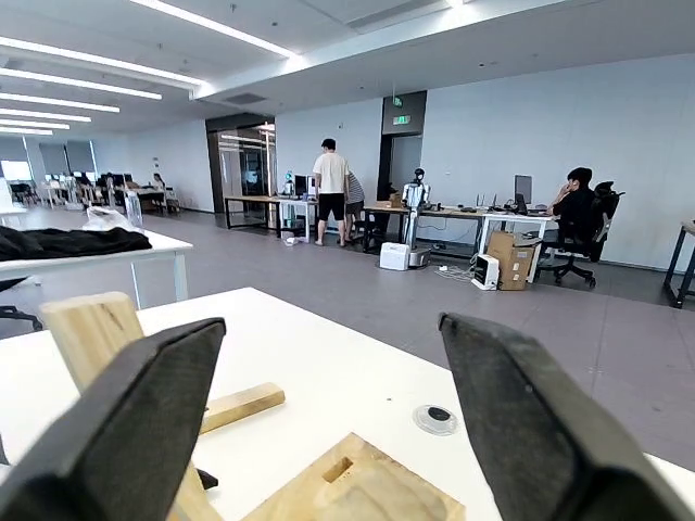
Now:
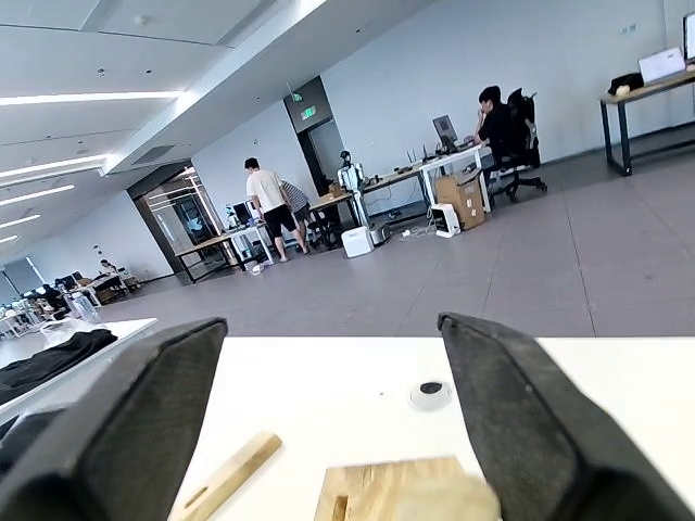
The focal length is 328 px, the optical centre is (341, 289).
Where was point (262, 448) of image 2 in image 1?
[267, 397]
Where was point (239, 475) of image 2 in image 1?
[240, 411]
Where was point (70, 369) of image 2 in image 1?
[101, 256]
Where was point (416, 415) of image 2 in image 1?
[420, 431]
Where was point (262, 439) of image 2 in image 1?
[269, 389]
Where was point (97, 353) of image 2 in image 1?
[130, 252]
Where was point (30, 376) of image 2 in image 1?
[63, 246]
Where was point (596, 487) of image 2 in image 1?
on the gripper
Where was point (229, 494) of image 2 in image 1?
[226, 423]
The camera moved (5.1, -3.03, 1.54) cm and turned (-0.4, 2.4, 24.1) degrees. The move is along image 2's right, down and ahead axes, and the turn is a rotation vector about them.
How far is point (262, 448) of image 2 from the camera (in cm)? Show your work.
In image 1: (267, 397)
Lens distortion: small
Corrected for the turn = (267, 397) rotated by (0.4, -2.4, -24.1) degrees = (304, 419)
Disparity in x = 304 - 262 = 42 px
Pixels from centre = 304 - 341 = -37 px
Depth = (focal length * move right - pixels from centre * move ahead) / disparity = (328 * 5.1 - (-37) * 1.54) / 42 = (1672.8 - (-56.98)) / 42 = 1729.78 / 42 = 41.2 cm
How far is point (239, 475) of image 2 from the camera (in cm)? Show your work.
In image 1: (240, 411)
Lens distortion: small
Corrected for the turn = (240, 411) rotated by (0.4, -2.4, -24.1) degrees = (284, 443)
Disparity in x = 284 - 239 = 45 px
Pixels from centre = 284 - 341 = -57 px
Depth = (focal length * move right - pixels from centre * move ahead) / disparity = (328 * 5.1 - (-57) * 1.54) / 45 = (1672.8 - (-87.78)) / 45 = 1760.58 / 45 = 39.1 cm
